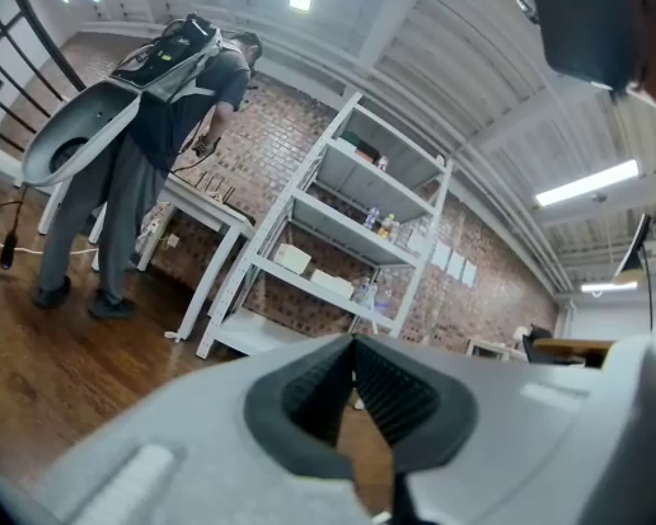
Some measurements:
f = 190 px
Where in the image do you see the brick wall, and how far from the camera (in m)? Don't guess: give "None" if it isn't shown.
x=313, y=135, 1.65 metres

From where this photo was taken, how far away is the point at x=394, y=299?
Roughly 1.78 metres from the viewpoint.

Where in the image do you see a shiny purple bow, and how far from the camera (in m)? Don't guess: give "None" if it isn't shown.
None

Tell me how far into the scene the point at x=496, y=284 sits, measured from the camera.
I'd say 2.16 metres.

